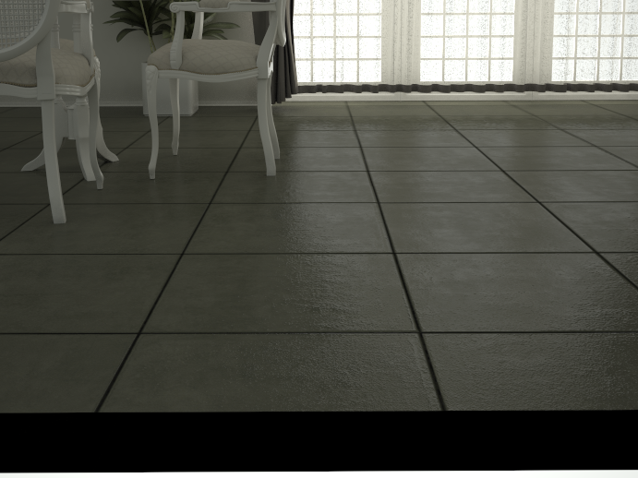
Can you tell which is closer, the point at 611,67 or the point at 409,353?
the point at 409,353

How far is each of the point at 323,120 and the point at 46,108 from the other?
266cm

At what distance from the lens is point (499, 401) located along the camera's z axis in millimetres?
1530

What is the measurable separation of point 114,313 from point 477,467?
0.90m

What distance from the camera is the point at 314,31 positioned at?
5.68m

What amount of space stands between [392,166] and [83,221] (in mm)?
1465

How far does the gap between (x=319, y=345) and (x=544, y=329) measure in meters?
0.50

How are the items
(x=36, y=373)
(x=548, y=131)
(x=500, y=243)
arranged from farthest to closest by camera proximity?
(x=548, y=131) > (x=500, y=243) > (x=36, y=373)

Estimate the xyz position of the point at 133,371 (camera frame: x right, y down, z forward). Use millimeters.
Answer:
(-364, 257, 1651)

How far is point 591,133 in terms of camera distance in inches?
180

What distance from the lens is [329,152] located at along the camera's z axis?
13.1 ft

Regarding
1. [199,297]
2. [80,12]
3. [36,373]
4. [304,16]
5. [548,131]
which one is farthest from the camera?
[304,16]

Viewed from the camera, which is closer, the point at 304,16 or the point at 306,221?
the point at 306,221

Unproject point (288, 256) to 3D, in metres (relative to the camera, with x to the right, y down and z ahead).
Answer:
(-0.09, 0.05, 2.37)

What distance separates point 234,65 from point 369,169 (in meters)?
0.76

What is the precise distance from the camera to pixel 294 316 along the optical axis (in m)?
1.92

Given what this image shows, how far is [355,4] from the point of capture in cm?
567

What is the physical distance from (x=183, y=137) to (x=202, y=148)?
14.4 inches

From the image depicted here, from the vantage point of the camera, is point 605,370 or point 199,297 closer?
point 605,370

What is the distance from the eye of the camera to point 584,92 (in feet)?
20.1

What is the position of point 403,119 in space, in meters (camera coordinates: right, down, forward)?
(0.54, -0.76, 5.14)

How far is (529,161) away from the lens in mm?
3744

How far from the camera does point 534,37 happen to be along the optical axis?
18.9 ft
